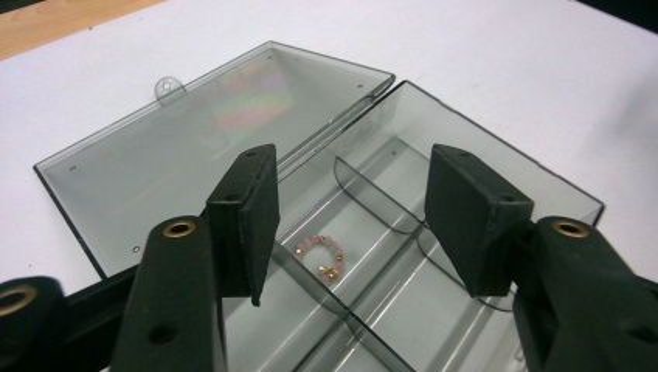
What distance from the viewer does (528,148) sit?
0.244m

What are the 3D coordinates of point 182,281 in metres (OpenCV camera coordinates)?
(-0.026, 0.017, 0.060)

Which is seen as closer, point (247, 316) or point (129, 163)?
point (247, 316)

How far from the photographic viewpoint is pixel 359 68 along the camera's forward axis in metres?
0.279

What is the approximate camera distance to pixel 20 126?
21.8 cm

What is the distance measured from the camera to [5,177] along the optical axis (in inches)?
7.74

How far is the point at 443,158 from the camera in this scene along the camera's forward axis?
3.92 inches

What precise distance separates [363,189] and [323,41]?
169 mm

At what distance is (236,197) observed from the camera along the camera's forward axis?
0.079m

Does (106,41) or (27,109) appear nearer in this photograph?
(27,109)

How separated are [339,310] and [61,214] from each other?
0.162 m

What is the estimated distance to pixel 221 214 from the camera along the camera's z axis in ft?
0.253

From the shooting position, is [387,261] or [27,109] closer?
[387,261]

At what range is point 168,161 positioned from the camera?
20.9cm

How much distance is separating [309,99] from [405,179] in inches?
3.73

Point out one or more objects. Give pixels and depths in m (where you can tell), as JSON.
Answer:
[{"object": "small bead ring", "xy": [322, 254]}, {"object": "lid", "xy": [202, 146], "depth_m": 0.218}]

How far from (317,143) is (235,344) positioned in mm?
104

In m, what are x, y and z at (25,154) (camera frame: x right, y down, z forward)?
(-0.188, -0.020, 0.207)
